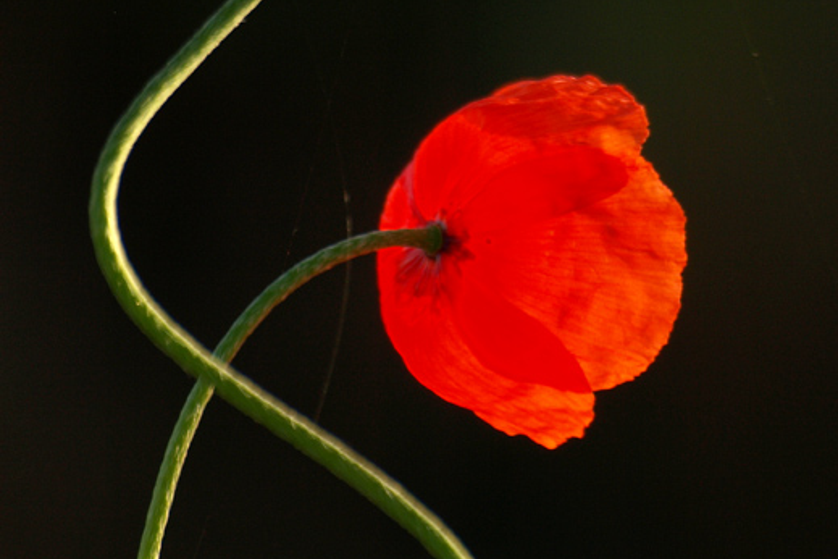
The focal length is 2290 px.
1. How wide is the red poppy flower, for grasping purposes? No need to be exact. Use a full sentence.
A gripper closing on the red poppy flower needs an opening of about 0.03 metres.
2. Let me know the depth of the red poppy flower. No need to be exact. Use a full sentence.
In camera coordinates, the red poppy flower has a depth of 0.22 metres.
